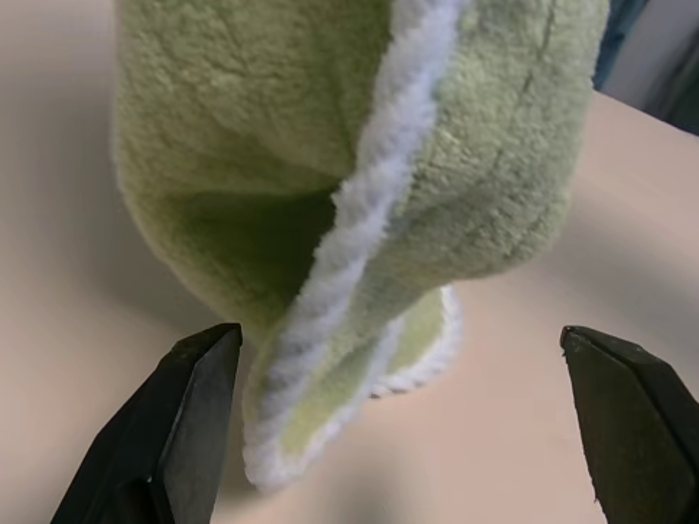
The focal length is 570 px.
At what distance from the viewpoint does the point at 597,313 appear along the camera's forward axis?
0.306m

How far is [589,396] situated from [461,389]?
0.410 ft

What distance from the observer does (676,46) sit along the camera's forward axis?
2103 mm

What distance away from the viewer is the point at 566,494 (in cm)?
20.4

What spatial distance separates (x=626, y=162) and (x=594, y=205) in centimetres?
13.1

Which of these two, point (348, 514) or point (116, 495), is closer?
point (116, 495)

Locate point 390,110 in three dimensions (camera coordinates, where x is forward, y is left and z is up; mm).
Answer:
(93, -7, 24)

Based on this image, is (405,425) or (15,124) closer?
(405,425)

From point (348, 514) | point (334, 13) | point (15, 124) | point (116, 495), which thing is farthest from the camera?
point (15, 124)

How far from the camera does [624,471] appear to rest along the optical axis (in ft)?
0.301

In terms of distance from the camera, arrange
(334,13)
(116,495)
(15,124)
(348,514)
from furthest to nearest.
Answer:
(15,124), (348,514), (334,13), (116,495)

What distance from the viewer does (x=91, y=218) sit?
235 mm

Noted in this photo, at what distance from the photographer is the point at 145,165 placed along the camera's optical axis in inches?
5.06

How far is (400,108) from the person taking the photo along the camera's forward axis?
9.3 cm

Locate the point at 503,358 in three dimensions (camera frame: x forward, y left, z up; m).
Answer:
(0.252, -0.069, -0.043)

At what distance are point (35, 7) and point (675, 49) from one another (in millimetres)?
2317

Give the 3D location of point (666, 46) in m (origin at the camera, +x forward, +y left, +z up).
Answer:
(2.117, -1.173, 0.795)

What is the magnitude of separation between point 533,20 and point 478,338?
7.12 inches

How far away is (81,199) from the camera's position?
0.242 m

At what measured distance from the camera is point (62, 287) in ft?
0.665

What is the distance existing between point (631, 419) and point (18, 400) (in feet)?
0.533

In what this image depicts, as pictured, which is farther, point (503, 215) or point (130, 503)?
point (503, 215)

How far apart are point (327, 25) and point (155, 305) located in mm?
139
